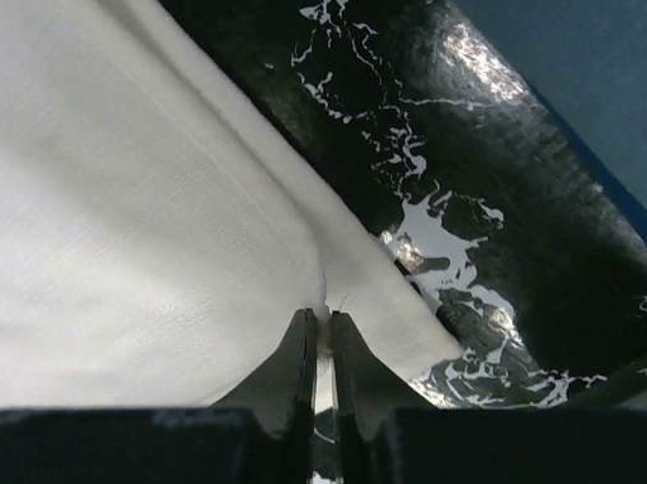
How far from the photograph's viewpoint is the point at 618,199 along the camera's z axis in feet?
0.403

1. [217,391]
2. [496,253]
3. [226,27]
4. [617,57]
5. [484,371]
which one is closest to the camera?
[617,57]

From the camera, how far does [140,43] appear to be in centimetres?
12.7

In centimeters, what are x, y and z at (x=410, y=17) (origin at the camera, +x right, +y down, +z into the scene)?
(2.0, -5.3, 11.7)

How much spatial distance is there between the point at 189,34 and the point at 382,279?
0.089 m

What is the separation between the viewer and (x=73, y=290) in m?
0.178

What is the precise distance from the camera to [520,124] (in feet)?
0.421

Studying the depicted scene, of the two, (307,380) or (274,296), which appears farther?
(274,296)

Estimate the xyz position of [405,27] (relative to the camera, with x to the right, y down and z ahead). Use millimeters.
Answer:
(19, -51, 118)

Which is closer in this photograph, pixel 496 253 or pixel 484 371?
pixel 496 253

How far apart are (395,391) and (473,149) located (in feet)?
0.246

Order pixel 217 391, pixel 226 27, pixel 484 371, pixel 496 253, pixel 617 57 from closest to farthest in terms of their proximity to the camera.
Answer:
1. pixel 617 57
2. pixel 226 27
3. pixel 496 253
4. pixel 484 371
5. pixel 217 391

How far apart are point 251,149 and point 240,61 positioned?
25 millimetres

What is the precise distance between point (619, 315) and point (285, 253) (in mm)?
113

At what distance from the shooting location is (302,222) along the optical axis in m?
0.151

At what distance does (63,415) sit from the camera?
0.034 metres

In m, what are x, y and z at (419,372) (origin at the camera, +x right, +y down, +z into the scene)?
(0.036, 0.049, 0.182)

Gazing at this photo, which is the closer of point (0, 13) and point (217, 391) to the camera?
point (0, 13)

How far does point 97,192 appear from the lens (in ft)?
0.507

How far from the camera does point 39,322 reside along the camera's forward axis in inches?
7.42

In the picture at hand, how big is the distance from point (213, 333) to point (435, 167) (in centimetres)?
10.1

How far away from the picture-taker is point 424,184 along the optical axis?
0.459 feet

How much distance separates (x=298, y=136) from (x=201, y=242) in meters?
0.051
